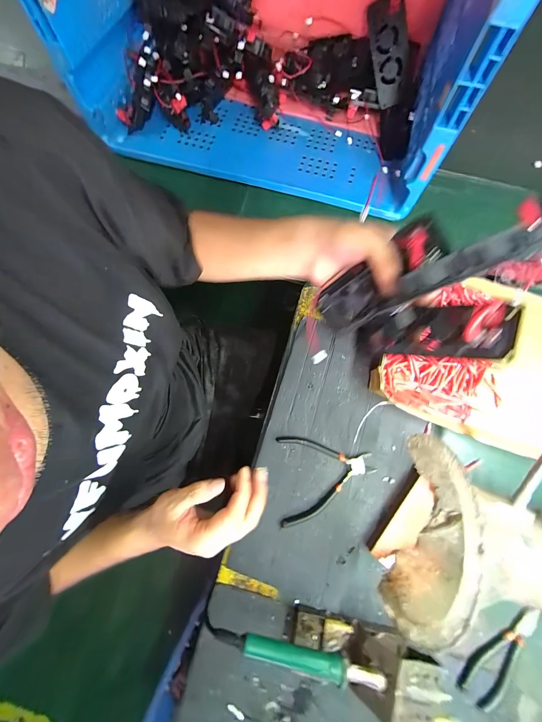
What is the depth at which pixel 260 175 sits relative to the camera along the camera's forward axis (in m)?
0.504

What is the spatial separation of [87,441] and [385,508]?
41.1 centimetres

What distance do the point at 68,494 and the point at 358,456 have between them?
1.196 ft

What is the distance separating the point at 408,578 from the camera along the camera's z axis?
1.191ft

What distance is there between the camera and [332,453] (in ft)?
1.426

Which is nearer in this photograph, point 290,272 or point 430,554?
point 290,272

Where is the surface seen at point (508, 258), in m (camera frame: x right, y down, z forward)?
(0.162, -0.070, 0.191)

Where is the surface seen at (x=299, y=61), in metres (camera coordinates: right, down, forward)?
(0.050, -0.530, 0.493)

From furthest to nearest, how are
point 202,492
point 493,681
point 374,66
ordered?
point 374,66, point 493,681, point 202,492

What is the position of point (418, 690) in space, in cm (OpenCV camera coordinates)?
(17.6, 39.3, 33.3)

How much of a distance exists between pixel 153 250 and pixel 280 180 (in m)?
0.314

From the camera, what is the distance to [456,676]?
0.379 m

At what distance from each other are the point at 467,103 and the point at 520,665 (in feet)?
2.453

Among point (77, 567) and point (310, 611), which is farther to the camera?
point (310, 611)

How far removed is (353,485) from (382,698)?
0.774 feet

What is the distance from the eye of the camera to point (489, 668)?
0.381 metres

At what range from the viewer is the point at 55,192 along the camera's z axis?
18.0cm

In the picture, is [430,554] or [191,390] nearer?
[430,554]

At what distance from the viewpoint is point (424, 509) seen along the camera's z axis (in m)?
0.418

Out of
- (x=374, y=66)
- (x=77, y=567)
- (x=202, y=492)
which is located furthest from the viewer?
(x=374, y=66)

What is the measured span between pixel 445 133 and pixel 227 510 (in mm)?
532

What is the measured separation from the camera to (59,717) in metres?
0.912

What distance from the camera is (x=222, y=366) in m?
0.572
